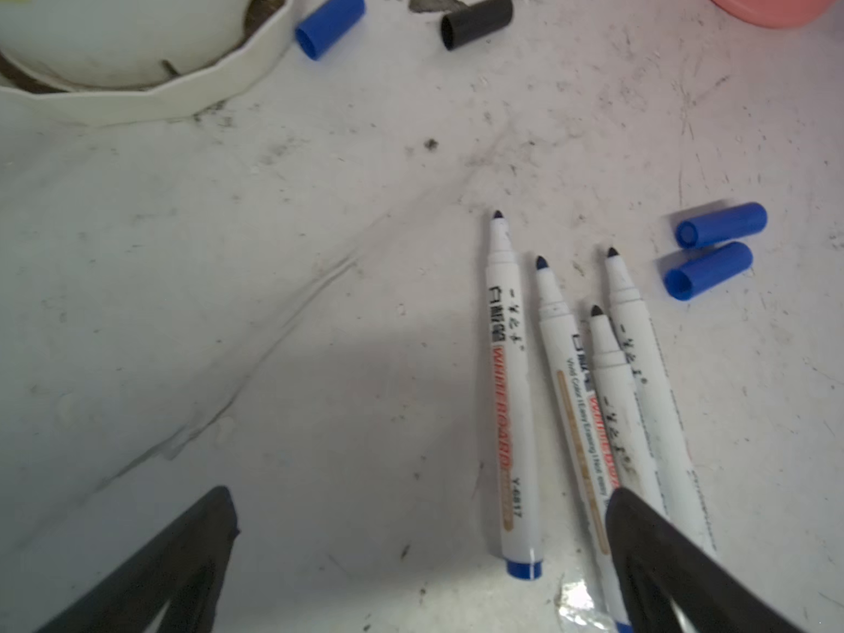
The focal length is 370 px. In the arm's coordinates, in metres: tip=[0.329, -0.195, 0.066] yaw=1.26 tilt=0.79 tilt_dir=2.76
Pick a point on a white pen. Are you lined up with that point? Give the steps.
White pen: pixel (512, 397)
Going straight down, the gripper lands at: (411, 489)
Gap right in the picture ≈ 0.037 m
Gap up in the picture ≈ 0.030 m
Picture right, in the arm's axes = (cos(yaw), sin(yaw)) = (cos(1.26), sin(1.26)) = (0.306, 0.952)
Picture up, in the arm's axes = (-sin(yaw), cos(yaw)) = (-0.952, 0.306)
Move = gap right · picture right + gap up · picture up = 0.037 · (0.306, 0.952) + 0.030 · (-0.952, 0.306) = (-0.017, 0.044) m
Target = tip + move = (0.329, -0.195) + (-0.017, 0.044) = (0.312, -0.151) m
Length of the move = √((-0.017)² + 0.044²) = 0.047 m
Lined up (within 0.02 m)? 0.047 ≥ 0.02, so no
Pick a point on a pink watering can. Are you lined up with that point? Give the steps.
Pink watering can: pixel (766, 1)
Going straight down, the gripper lands at: (411, 489)
Gap right in the picture ≈ 0.189 m
Gap up in the picture ≈ 0.223 m
Picture right, in the arm's axes = (cos(yaw), sin(yaw)) = (cos(1.26), sin(1.26)) = (0.306, 0.952)
Picture up, in the arm's axes = (-sin(yaw), cos(yaw)) = (-0.952, 0.306)
Move = gap right · picture right + gap up · picture up = 0.189 · (0.306, 0.952) + 0.223 · (-0.952, 0.306) = (-0.154, 0.248) m
Target = tip + move = (0.329, -0.195) + (-0.154, 0.248) = (0.175, 0.053) m
Length of the move = √((-0.154)² + 0.248²) = 0.292 m
Lined up (within 0.02 m)? 0.292 ≥ 0.02, so no
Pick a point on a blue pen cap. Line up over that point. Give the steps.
Blue pen cap: pixel (686, 281)
Going straight down, the gripper lands at: (411, 489)
Gap right in the picture ≈ 0.117 m
Gap up in the picture ≈ 0.075 m
Picture right, in the arm's axes = (cos(yaw), sin(yaw)) = (cos(1.26), sin(1.26)) = (0.306, 0.952)
Picture up, in the arm's axes = (-sin(yaw), cos(yaw)) = (-0.952, 0.306)
Move = gap right · picture right + gap up · picture up = 0.117 · (0.306, 0.952) + 0.075 · (-0.952, 0.306) = (-0.036, 0.134) m
Target = tip + move = (0.329, -0.195) + (-0.036, 0.134) = (0.293, -0.061) m
Length of the move = √((-0.036)² + 0.134²) = 0.139 m
Lined up already (within 0.02 m)? 0.139 ≥ 0.02, so no
